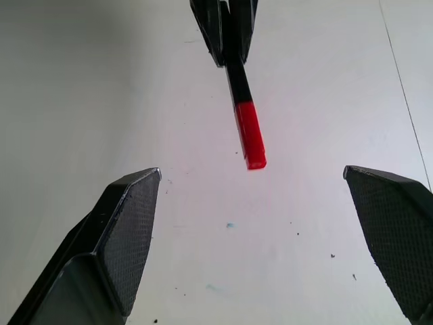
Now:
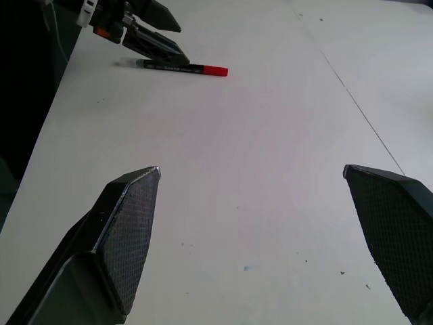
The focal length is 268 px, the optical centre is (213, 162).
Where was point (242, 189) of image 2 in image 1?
hidden
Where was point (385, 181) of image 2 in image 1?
on the gripper
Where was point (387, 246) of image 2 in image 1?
on the gripper
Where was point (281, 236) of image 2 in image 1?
[280, 198]
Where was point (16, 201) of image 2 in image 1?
out of view
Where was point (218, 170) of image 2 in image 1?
[227, 102]
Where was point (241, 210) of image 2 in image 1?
[242, 156]
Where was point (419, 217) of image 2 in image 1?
on the gripper
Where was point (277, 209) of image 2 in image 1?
[284, 166]
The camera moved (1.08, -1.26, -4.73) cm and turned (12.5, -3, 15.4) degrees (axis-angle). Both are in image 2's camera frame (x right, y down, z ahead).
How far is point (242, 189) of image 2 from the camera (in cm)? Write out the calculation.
Match in image 1: hidden, so can't triangulate
Estimated depth ≈ 26.0 cm
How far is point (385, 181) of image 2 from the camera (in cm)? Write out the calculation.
Match in image 1: it moves with the camera, so can't triangulate
Estimated depth ≈ 7.8 cm
